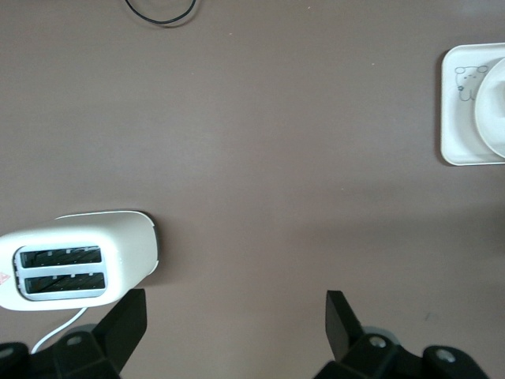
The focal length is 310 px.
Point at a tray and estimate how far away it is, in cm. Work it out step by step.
Pixel: (458, 119)
Opposite edges: (473, 44), (473, 164)
Apparent size = 164 − 44 = 120 px
True size ≈ 22.3 cm
Depth = focal length × true size ÷ apparent size = 310 × 22.3 ÷ 120 = 57.6 cm
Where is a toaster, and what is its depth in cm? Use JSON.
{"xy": [78, 261], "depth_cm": 50.3}
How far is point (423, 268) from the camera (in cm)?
60.7
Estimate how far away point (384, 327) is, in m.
0.619
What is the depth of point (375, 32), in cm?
57.3
